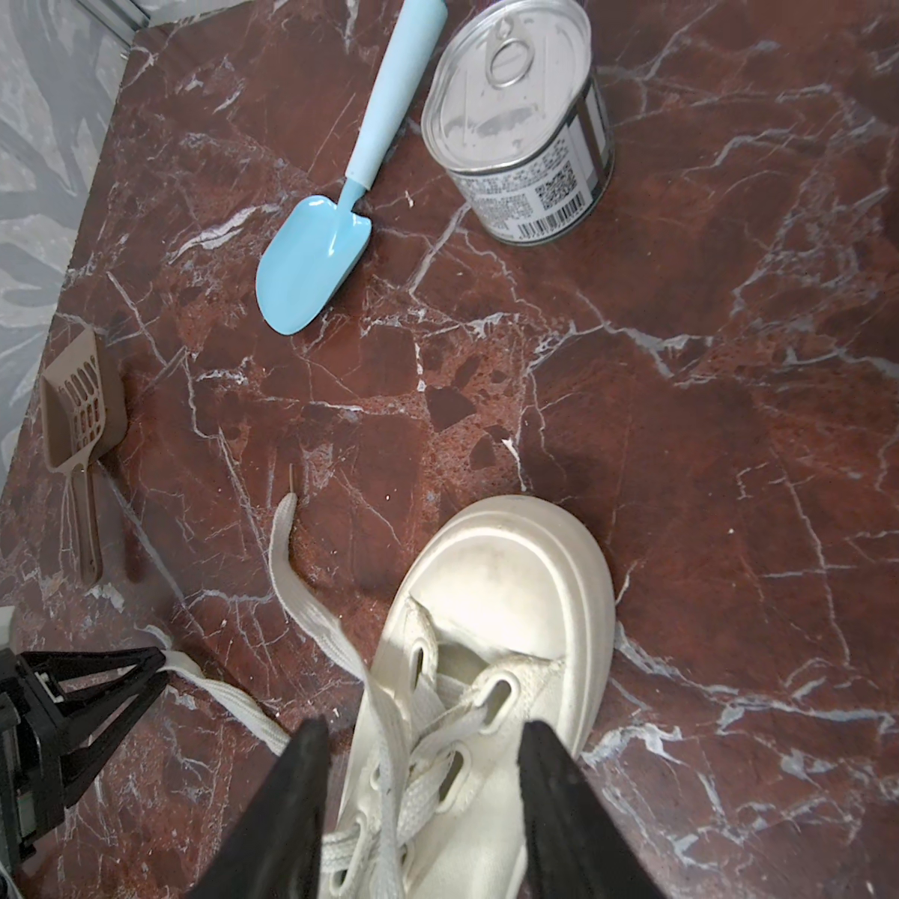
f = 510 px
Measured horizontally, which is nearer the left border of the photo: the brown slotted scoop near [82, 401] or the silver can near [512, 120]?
The brown slotted scoop
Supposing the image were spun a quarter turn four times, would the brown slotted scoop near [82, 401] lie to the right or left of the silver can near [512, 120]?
Left
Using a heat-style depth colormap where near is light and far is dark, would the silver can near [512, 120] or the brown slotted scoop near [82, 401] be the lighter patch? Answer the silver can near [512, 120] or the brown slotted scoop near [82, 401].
The silver can
